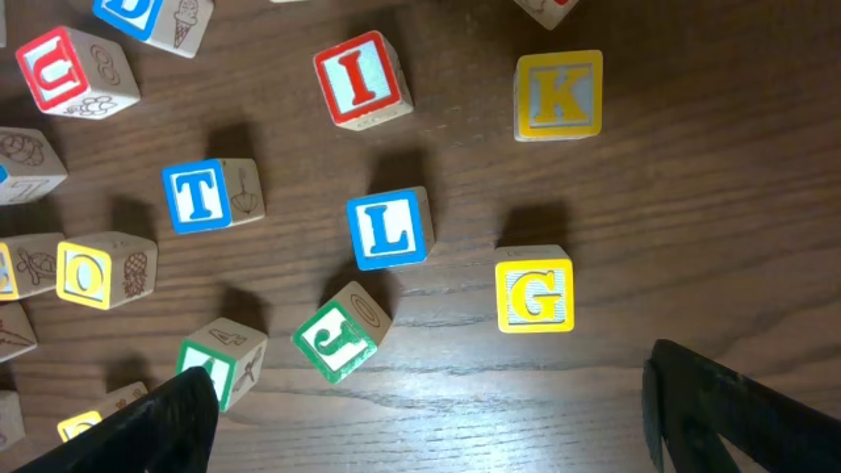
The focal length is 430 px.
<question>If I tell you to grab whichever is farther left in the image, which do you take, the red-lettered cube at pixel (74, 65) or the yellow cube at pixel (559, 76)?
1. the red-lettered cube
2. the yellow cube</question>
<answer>1</answer>
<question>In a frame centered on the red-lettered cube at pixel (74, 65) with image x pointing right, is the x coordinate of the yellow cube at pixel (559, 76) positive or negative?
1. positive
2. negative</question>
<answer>1</answer>
